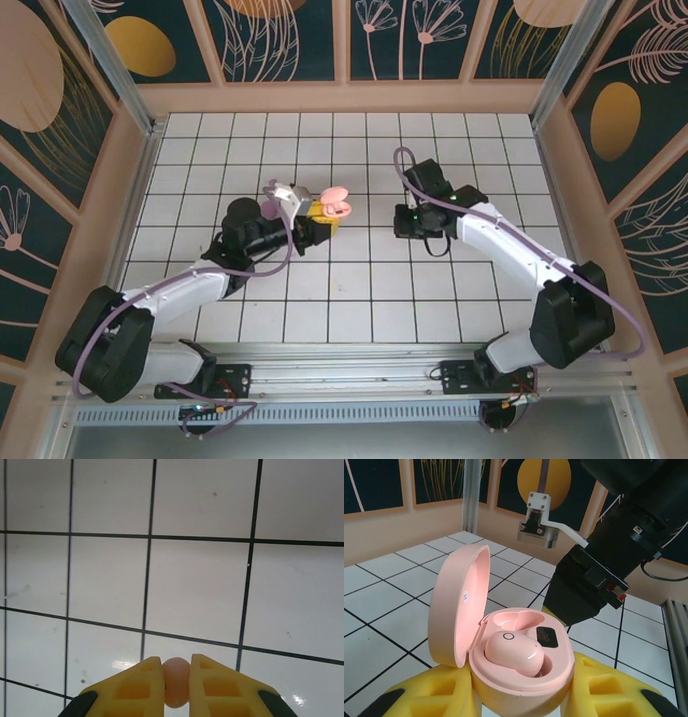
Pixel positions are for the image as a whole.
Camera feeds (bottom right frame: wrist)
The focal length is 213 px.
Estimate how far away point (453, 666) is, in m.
0.07
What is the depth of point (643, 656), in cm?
41.2
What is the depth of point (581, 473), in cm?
60.5
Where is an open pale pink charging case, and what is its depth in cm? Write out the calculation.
Position in the image: (521, 687)
Endpoints: (437, 578), (557, 705)
Size in the image = √((557 − 437)² + (705 − 578)²) = 175 px
True size ≈ 5.6 cm
Distance from the camera = focal length × true size ÷ size in the image = 213 × 5.6 ÷ 175 = 6.8 cm
